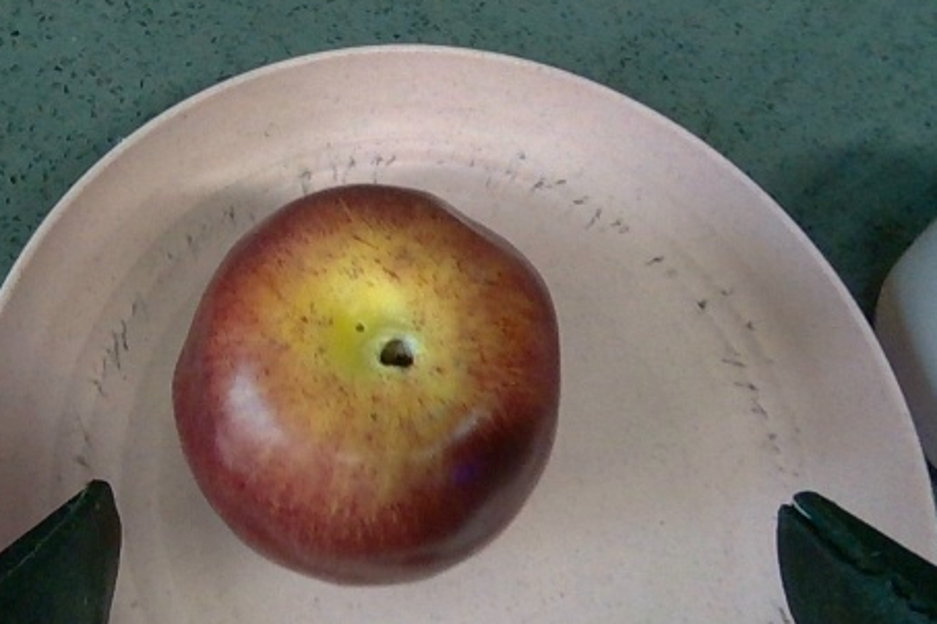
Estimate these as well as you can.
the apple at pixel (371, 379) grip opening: 6.8 cm.
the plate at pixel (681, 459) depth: 21.3 cm.
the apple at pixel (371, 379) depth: 13.5 cm.
